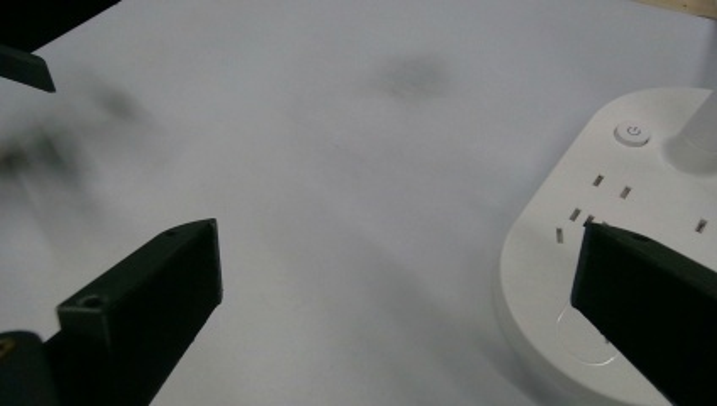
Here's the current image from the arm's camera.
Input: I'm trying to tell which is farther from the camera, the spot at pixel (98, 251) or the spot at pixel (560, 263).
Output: the spot at pixel (98, 251)
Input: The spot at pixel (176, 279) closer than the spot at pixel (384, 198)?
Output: yep
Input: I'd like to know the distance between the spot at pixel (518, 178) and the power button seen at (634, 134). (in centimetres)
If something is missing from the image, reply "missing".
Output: 6.1 cm
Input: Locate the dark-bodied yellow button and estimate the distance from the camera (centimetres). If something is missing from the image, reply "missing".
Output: missing
